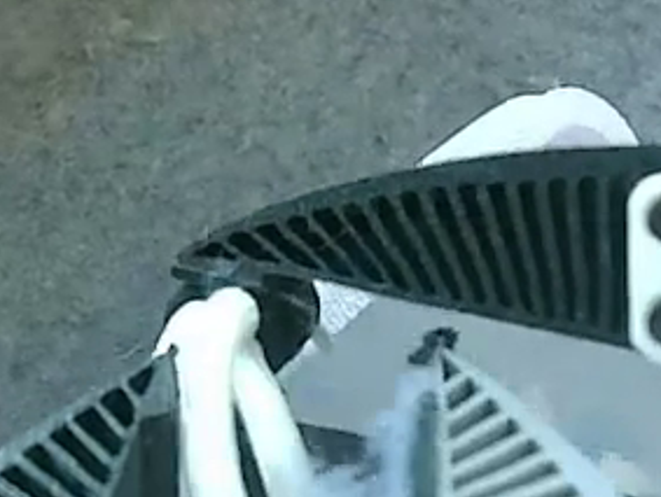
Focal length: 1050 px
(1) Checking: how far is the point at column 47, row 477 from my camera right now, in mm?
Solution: 107
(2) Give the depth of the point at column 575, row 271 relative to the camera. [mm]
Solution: 152
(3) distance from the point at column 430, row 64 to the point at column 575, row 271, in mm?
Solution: 258
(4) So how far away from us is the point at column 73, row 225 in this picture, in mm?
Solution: 383
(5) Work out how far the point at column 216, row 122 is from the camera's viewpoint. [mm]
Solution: 395
